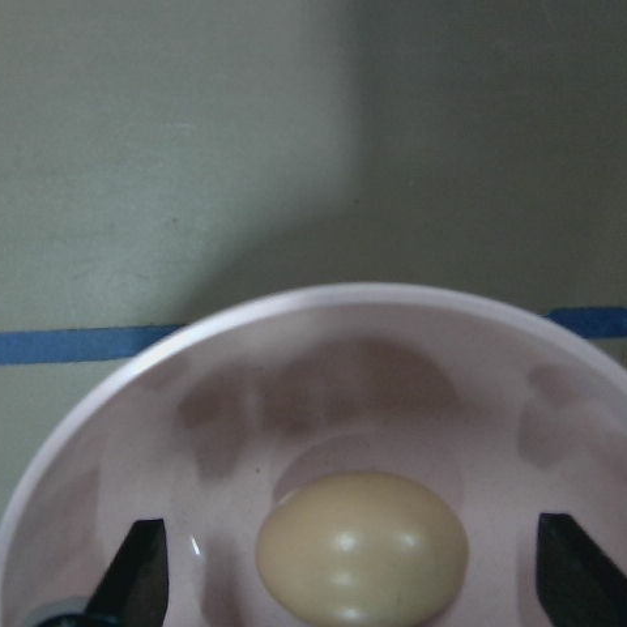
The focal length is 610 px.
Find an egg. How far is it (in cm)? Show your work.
Pixel: (362, 549)
Endpoints: (256, 549), (468, 549)
Span in pixels = 468 − 256 = 212 px
True span ≈ 5.8 cm
Depth = focal length × true span ÷ span in pixels = 610 × 5.8 ÷ 212 = 16.7 cm
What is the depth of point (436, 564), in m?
0.158
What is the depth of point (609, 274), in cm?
18.0
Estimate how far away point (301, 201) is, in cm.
17.1
